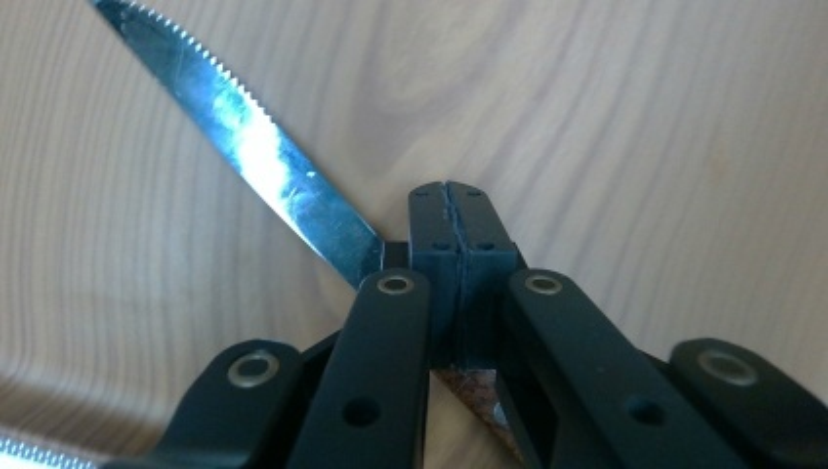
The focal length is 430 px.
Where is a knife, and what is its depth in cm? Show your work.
Position in the image: (258, 151)
Endpoints: (217, 150), (263, 108)
Apparent size = √((263 − 217)² + (150 − 108)²) = 62 px
Actual size ≈ 1.6 cm
Distance from the camera = focal length × actual size ÷ apparent size = 430 × 1.6 ÷ 62 = 11.1 cm
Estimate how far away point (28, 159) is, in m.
0.108
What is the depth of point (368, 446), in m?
0.046
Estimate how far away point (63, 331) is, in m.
0.111
